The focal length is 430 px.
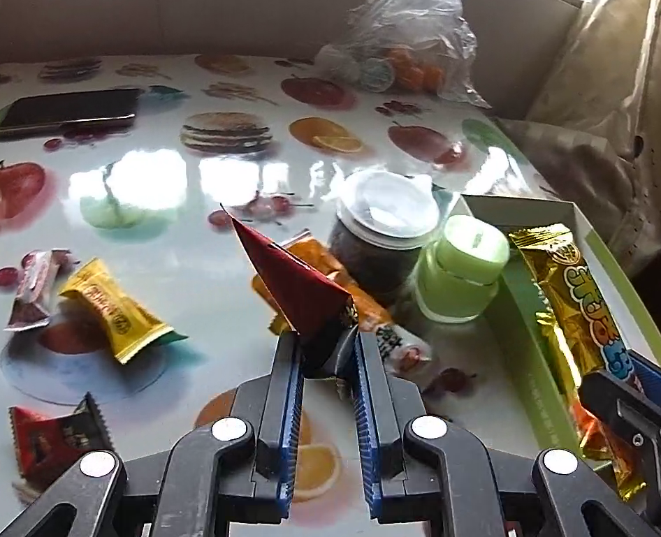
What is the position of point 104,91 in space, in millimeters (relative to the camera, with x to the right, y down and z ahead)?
(-257, -197, 409)

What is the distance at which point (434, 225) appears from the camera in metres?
0.279

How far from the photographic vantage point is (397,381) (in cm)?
10.1

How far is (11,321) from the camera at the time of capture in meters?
0.217

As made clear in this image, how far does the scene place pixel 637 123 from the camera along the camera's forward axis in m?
0.558

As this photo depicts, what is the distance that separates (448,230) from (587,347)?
0.439 feet

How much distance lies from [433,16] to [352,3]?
164 millimetres

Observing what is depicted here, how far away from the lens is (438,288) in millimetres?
281

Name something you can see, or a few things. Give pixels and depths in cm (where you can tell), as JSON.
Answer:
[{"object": "clear plastic bag", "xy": [413, 39]}, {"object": "phone", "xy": [71, 113], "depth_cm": 37.2}, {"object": "small red snack packet", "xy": [295, 288], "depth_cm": 11.2}, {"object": "green jar", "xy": [462, 273], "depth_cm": 26.6}, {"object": "grey-red packet", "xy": [35, 288], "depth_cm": 22.6}, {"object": "yellow packet", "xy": [117, 309], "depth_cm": 23.3}]

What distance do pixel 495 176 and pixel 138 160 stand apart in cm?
37.8

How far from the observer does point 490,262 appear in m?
0.259

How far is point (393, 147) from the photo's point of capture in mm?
452

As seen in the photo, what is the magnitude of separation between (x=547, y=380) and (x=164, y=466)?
0.243 metres

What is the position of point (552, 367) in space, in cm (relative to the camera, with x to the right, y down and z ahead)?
(16.1, 7.4, 27.8)

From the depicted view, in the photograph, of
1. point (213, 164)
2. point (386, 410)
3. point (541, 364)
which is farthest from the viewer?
point (213, 164)

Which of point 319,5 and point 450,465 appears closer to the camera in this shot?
point 450,465

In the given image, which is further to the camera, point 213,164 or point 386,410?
point 213,164

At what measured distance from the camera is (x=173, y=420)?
216 mm
